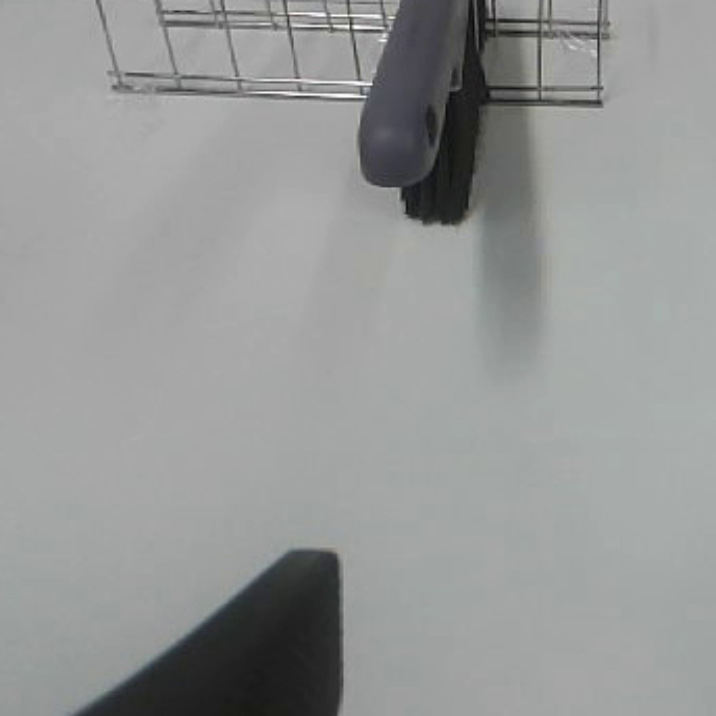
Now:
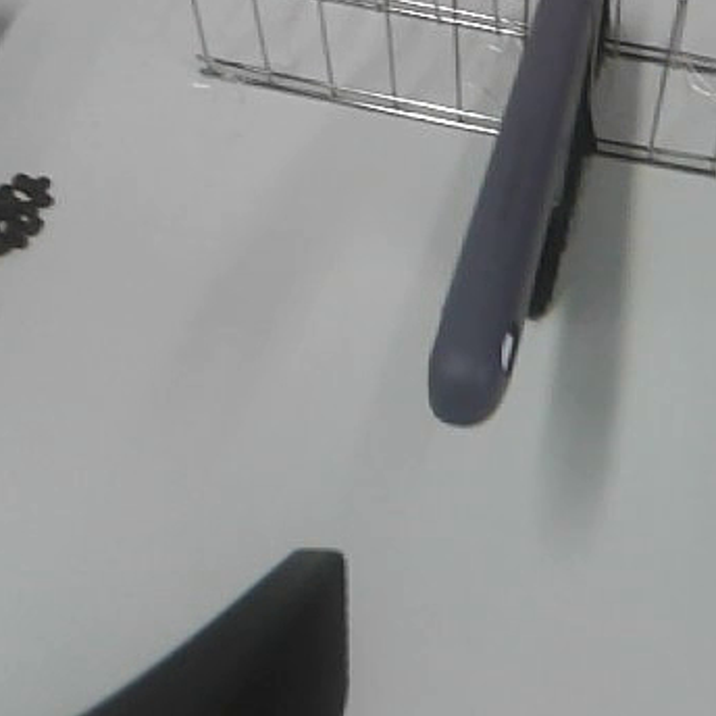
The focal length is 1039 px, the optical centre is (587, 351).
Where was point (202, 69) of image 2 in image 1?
[114, 85]
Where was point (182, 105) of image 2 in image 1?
[99, 112]
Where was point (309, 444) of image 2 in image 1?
[254, 342]
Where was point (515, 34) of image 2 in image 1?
hidden
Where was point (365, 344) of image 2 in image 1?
[298, 262]
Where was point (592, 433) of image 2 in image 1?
[524, 299]
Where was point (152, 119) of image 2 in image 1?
[72, 125]
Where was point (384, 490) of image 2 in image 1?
[333, 367]
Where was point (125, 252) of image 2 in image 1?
[56, 222]
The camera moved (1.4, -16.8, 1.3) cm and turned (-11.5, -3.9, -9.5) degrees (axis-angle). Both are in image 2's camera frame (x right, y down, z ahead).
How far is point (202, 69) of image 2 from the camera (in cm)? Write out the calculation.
In image 1: (114, 85)
Lens distortion: small
With the camera's turn undone = (114, 85) rotated by (11.5, 3.9, 9.5) degrees = (232, -216)
Disparity in y = -216 - 69 = -285 px
Pixels from centre = -216 - 351 = -567 px
Depth = (focal length * move down - pixels from centre * move ahead) / disparity = (1039 * (-16.8) - (-567) * 1.3) / (-285) = (-17455.2 - (-737.1)) / (-285) = -16718.1 / (-285) = 58.7 cm
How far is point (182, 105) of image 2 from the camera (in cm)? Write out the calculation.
In image 1: (99, 112)
Lens distortion: small
With the camera's turn undone = (99, 112) rotated by (11.5, 3.9, 9.5) degrees = (214, -188)
Disparity in y = -188 - 105 = -293 px
Pixels from centre = -188 - 351 = -539 px
Depth = (focal length * move down - pixels from centre * move ahead) / disparity = (1039 * (-16.8) - (-539) * 1.3) / (-293) = (-17455.2 - (-700.7)) / (-293) = -16754.5 / (-293) = 57.2 cm
